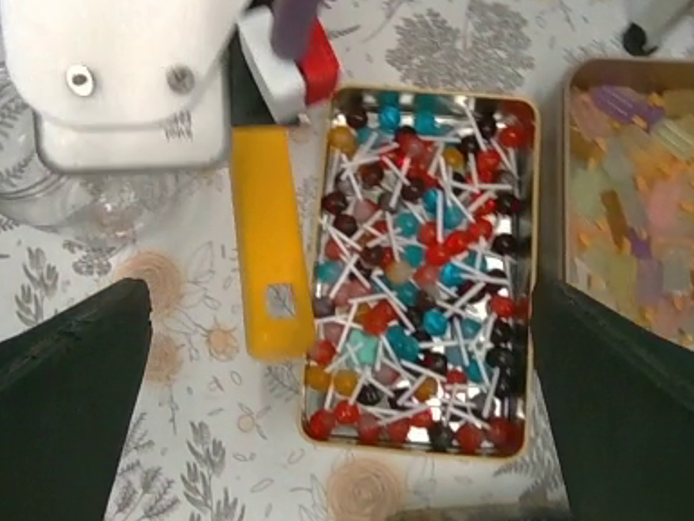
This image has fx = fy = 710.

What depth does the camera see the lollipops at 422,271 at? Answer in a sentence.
The depth is 15.8 in.
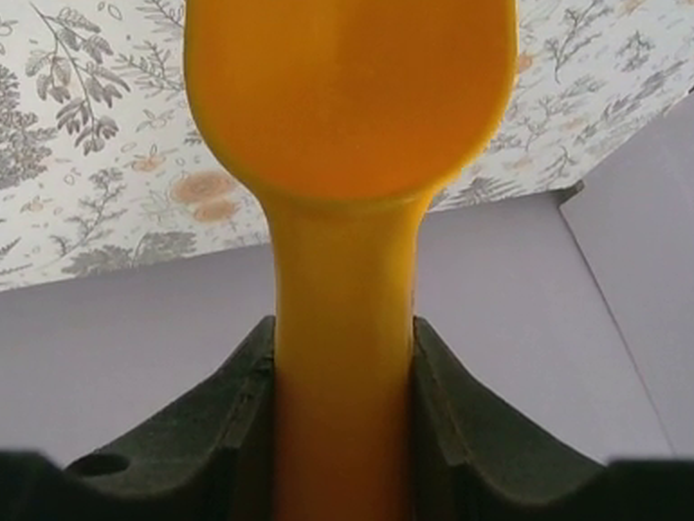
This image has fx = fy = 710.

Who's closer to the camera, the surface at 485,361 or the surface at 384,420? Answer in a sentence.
It looks like the surface at 384,420 is nearer.
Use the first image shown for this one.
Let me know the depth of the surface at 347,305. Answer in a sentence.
The surface at 347,305 sits about 15.7 in away.
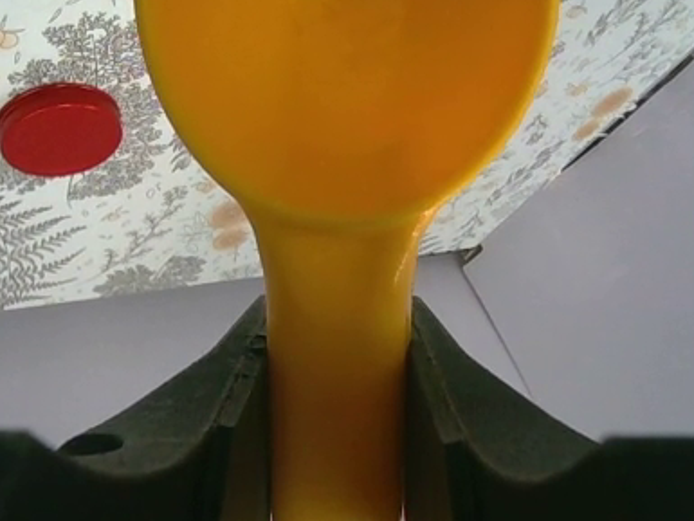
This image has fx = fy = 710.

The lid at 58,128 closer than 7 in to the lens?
No
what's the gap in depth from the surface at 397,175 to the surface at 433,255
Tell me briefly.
Something like 30.3 in.
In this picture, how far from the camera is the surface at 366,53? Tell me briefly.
Maybe 3.7 in.
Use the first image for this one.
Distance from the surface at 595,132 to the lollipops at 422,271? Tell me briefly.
Roughly 5.2 in.
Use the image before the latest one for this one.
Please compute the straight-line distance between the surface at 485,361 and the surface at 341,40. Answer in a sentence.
The distance is about 21.9 in.
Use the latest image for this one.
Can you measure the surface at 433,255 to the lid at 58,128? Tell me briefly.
About 22.5 in.
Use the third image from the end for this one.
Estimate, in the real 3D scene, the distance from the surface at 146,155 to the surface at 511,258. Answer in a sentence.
That's roughly 11.4 in.
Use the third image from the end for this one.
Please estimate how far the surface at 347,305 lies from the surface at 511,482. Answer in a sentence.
My estimate is 5.2 in.
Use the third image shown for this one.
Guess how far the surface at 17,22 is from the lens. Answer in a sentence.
That's 12.1 in.
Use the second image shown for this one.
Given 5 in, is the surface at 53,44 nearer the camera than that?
No
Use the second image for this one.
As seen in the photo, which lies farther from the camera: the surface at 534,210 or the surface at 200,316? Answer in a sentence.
The surface at 534,210 is deeper.
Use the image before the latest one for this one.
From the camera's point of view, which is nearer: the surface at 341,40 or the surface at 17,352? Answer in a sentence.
The nearer one is the surface at 341,40.
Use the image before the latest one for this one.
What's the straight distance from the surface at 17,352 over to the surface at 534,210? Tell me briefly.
About 18.7 in apart.
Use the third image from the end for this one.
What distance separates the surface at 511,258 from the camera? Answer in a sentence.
It's 15.9 in away.
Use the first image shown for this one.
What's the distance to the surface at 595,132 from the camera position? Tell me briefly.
Maybe 16.1 in.
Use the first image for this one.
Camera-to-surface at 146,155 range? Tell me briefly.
Roughly 5.9 in.
